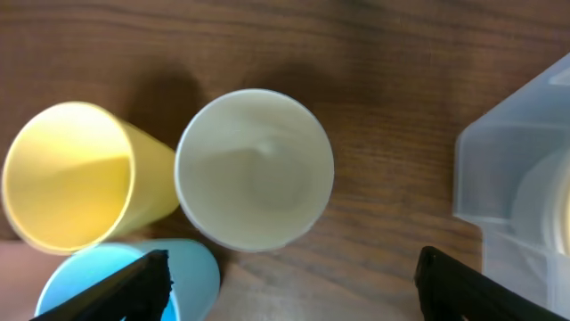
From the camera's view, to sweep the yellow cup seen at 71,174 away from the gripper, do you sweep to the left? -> Yes
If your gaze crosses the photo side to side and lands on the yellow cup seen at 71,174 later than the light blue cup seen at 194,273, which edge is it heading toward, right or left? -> Left
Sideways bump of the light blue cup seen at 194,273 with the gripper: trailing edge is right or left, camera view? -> Right
